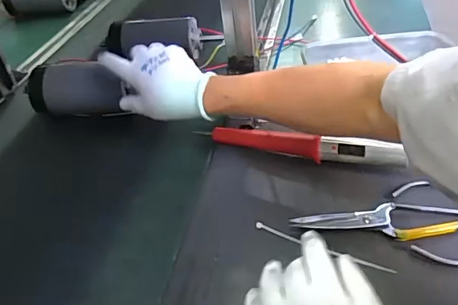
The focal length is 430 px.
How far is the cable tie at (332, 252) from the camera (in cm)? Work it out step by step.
Edge pixels: (255, 224), (394, 273)
True size ≈ 15.3 cm
Size in the image = √((394 - 255)² + (273 - 224)²) = 147 px
Depth = focal length × true size / size in the image = 430 × 15.3 / 147 = 44.8 cm
